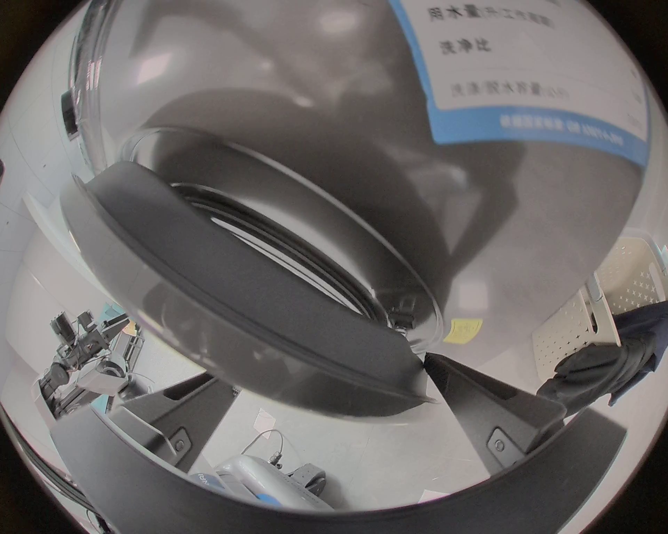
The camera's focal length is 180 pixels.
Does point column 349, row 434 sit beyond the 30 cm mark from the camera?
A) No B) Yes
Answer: B
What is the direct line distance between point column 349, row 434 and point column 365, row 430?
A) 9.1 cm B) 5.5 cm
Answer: B
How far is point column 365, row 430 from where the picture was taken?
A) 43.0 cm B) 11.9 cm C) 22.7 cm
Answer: A
